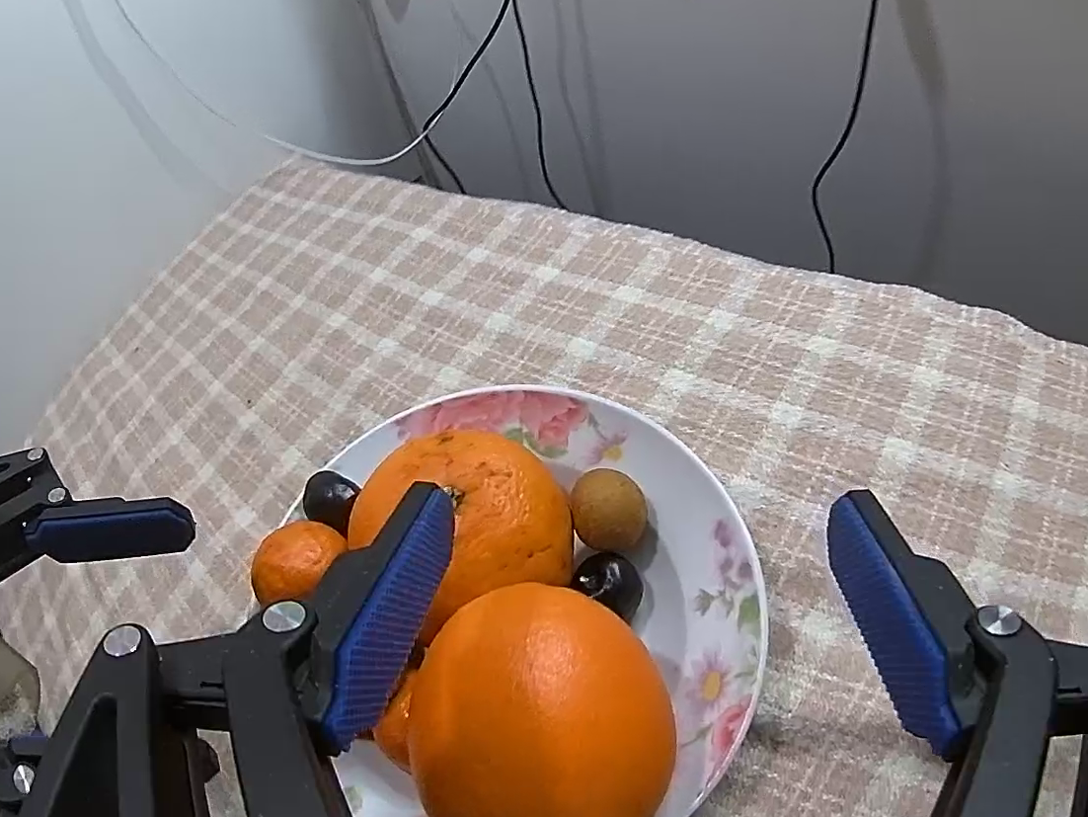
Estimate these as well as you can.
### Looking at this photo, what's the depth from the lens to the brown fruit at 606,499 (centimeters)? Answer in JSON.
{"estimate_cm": 18.3}

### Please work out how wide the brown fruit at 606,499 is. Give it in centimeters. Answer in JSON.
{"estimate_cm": 2.3}

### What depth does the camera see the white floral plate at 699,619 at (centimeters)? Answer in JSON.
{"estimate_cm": 16.7}

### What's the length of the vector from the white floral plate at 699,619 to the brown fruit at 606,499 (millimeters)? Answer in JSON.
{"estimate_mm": 47}

